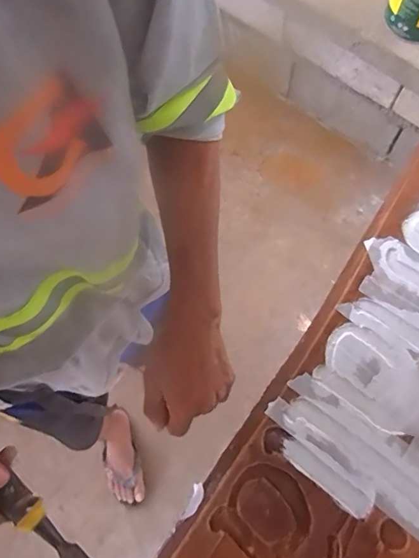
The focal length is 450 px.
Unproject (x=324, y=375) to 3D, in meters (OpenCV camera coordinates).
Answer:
(0.135, 0.111, 0.538)

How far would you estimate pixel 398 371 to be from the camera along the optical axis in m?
0.53

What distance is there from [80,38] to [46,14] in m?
0.02

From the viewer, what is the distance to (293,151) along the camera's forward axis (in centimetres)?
156.4

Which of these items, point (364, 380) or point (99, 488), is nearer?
point (364, 380)

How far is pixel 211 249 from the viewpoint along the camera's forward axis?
44.1 cm

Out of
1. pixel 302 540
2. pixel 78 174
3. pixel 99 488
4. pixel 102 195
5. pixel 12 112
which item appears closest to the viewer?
pixel 12 112

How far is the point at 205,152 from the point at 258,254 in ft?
3.51

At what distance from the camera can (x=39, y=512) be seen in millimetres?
412

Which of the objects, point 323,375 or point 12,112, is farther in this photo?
point 323,375

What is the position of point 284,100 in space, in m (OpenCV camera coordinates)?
(0.277, -0.655, 1.594)

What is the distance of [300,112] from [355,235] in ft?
1.63

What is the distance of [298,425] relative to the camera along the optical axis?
52.4cm

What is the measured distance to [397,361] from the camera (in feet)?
1.75

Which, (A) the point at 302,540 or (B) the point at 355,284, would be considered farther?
(B) the point at 355,284

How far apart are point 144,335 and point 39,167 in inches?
12.11

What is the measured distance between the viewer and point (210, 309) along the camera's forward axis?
0.45 m

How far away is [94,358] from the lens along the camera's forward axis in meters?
0.52

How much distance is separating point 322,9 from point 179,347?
1096mm

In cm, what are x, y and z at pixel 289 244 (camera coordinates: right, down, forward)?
(26.1, -11.9, 146.4)

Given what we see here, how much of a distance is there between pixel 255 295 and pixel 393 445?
931 millimetres

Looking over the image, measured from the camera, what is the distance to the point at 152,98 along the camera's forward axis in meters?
0.32

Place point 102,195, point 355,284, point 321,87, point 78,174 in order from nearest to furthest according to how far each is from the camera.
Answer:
point 78,174 < point 102,195 < point 355,284 < point 321,87
